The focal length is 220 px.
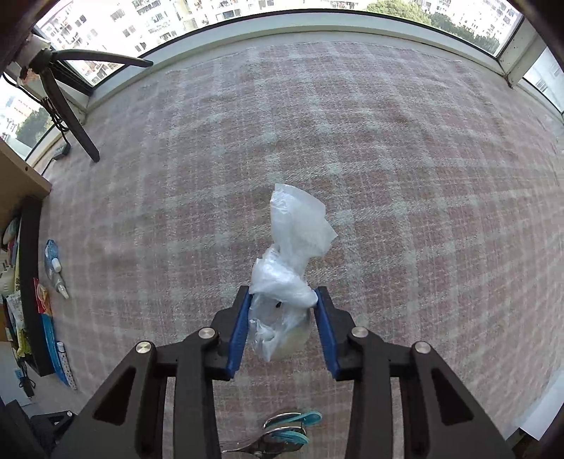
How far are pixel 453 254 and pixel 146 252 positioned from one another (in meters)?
0.275

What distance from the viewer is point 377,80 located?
17.7cm

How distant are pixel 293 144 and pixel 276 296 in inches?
4.94

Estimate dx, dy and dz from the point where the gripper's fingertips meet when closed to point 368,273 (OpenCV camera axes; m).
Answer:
(0.063, -0.008, 0.022)

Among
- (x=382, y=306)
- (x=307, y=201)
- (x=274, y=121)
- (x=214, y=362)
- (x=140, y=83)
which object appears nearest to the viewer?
(x=214, y=362)

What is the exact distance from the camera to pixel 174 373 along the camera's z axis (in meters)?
0.063

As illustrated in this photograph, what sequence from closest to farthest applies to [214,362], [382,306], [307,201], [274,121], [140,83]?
1. [214,362]
2. [307,201]
3. [382,306]
4. [274,121]
5. [140,83]

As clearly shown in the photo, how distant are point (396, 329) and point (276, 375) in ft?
0.335

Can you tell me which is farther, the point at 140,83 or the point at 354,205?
the point at 140,83

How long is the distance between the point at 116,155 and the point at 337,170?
251 mm

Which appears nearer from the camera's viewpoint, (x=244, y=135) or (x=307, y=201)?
(x=307, y=201)

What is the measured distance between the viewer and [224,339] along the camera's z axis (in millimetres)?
75

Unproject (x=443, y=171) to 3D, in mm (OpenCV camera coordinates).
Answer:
(152, -60, 158)

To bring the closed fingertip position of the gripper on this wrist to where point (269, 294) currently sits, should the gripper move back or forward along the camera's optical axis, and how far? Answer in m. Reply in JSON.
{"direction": "back", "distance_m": 0.021}

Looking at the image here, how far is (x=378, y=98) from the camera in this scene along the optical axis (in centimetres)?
17.3

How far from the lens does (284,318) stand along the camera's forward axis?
0.354ft

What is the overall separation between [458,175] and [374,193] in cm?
10.4

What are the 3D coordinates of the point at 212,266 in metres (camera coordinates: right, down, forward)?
(-0.055, 0.025, 0.162)

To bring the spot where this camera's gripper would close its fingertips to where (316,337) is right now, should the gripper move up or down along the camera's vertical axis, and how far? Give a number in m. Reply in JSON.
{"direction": "down", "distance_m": 0.040}

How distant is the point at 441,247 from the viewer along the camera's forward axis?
0.487ft

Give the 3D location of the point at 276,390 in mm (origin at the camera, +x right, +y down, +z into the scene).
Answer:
(-6, 126, 143)

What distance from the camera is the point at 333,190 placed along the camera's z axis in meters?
0.163

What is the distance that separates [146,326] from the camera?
0.158 meters

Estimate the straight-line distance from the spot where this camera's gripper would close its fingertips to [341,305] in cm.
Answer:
4.9

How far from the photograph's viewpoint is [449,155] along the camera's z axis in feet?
0.522

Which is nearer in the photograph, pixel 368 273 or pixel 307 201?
pixel 307 201

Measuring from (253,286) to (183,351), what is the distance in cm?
5.4
